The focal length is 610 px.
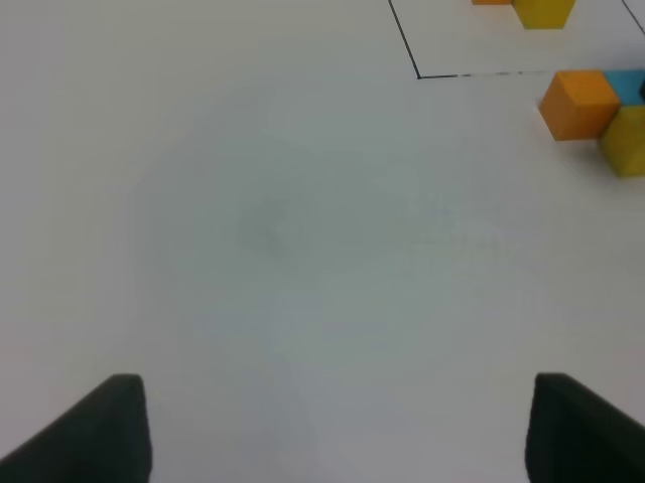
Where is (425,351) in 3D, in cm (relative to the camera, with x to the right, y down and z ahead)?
(5.9, 6.5, 37.1)

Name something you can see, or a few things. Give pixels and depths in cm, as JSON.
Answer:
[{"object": "cubes", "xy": [576, 103], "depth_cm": 46.6}]

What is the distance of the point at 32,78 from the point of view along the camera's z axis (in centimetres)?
48.9

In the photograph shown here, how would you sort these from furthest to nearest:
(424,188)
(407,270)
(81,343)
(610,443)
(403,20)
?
(403,20)
(424,188)
(407,270)
(81,343)
(610,443)

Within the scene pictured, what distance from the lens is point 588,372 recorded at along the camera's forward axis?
371 mm

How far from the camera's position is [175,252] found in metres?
0.401

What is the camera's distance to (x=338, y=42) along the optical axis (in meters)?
0.552

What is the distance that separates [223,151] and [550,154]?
0.256 metres

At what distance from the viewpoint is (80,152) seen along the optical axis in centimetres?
44.7

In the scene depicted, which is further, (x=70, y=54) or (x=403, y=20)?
(x=403, y=20)

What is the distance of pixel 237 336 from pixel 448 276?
0.475 ft

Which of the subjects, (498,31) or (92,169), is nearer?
(92,169)

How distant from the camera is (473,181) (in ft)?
1.514

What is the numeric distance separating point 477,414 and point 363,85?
0.293 metres

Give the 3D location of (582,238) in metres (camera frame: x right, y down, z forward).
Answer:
(0.180, -0.005, 0.436)

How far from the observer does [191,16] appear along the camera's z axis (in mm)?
556

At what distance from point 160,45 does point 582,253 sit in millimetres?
379

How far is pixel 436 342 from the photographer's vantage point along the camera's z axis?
376 mm
